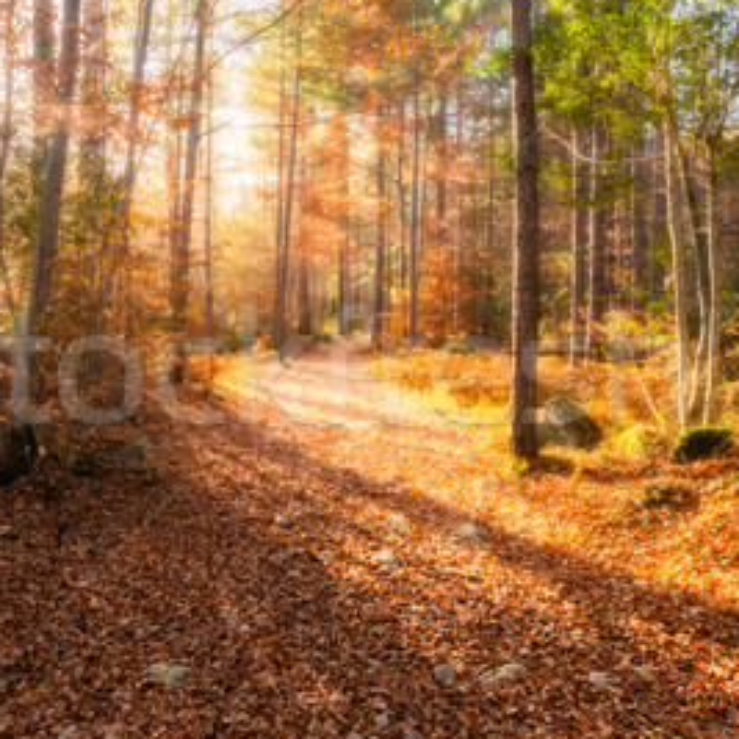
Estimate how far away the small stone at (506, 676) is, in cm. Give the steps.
Edges: (479, 682), (526, 667)
Physical span ≈ 33.5 cm
Span in pixels = sqrt((526 - 479)^2 + (682 - 667)^2) = 49 px
Focal length ≈ 650 px
Distance = focal length * physical span / span in pixels = 650 * 33.5 / 49 = 444.4 cm
